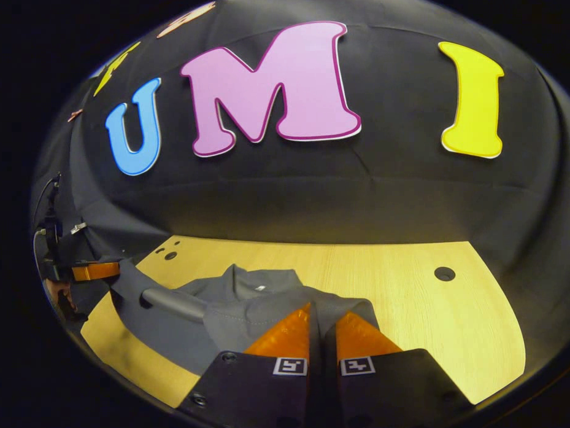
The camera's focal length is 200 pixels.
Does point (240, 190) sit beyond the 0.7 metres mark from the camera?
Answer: no
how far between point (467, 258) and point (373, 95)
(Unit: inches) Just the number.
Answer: 19.5
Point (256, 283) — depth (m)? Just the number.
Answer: 0.434
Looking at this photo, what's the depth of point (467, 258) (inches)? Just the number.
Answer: 13.1
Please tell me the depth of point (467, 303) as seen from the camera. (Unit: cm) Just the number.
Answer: 22.3
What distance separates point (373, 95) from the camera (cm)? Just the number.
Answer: 24.8
